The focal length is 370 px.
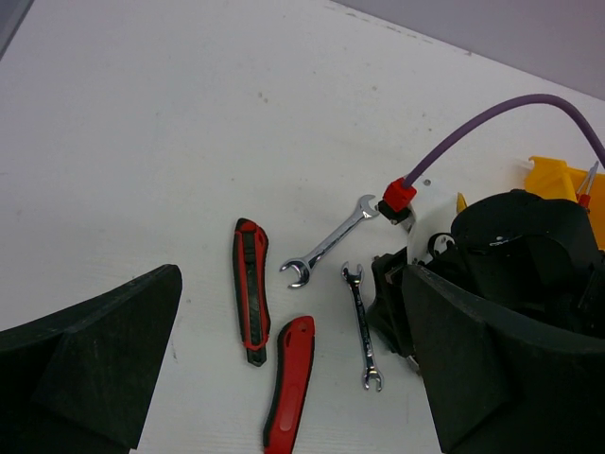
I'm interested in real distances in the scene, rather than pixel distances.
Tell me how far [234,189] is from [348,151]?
170 millimetres

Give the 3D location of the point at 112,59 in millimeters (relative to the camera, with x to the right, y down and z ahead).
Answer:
(-240, -216, 456)

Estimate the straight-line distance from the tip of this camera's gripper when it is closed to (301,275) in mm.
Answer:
279

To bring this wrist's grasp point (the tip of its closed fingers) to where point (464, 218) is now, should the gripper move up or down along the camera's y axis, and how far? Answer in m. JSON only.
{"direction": "up", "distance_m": 0.026}

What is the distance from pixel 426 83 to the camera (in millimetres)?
605

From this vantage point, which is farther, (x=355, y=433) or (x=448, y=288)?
(x=355, y=433)

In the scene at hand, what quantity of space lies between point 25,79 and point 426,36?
0.607m

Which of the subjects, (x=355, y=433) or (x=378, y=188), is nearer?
(x=355, y=433)

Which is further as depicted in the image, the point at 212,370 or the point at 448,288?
the point at 212,370

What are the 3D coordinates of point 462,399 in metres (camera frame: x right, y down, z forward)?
(0.041, 0.043, 0.094)

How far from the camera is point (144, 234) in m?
0.396

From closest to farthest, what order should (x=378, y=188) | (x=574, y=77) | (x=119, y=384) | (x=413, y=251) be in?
(x=119, y=384) < (x=413, y=251) < (x=378, y=188) < (x=574, y=77)

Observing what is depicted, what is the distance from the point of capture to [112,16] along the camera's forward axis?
0.478 metres

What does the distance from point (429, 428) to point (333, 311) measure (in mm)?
170

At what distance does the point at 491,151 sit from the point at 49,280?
2.050 ft

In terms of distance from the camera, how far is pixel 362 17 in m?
0.615

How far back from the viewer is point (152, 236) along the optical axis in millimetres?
397

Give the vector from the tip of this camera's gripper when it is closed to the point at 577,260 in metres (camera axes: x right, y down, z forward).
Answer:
(0.155, -0.001, 0.050)

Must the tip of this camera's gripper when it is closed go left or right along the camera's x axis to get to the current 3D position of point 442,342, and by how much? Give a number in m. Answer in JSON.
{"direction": "right", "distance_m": 0.046}

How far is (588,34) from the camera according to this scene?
622 millimetres

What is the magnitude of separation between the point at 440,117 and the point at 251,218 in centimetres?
35.8

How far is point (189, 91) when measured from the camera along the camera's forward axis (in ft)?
1.546

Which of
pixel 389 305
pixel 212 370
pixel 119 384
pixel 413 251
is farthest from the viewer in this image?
pixel 212 370

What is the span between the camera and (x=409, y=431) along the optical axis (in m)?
0.406

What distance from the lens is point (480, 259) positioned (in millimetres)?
221

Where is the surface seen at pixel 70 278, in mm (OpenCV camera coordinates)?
(-232, 46, 361)
